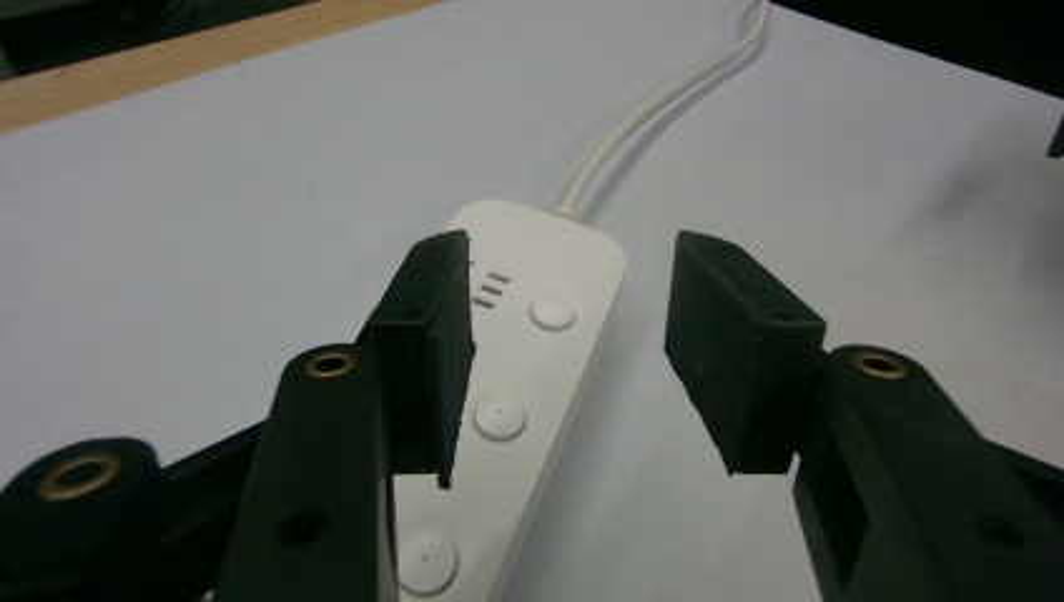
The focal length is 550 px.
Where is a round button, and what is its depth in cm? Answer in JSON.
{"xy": [500, 417], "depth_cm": 15.5}
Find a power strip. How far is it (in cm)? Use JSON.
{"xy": [548, 264], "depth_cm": 19.8}
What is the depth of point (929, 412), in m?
0.066
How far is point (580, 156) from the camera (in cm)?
29.7
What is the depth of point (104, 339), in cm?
20.1
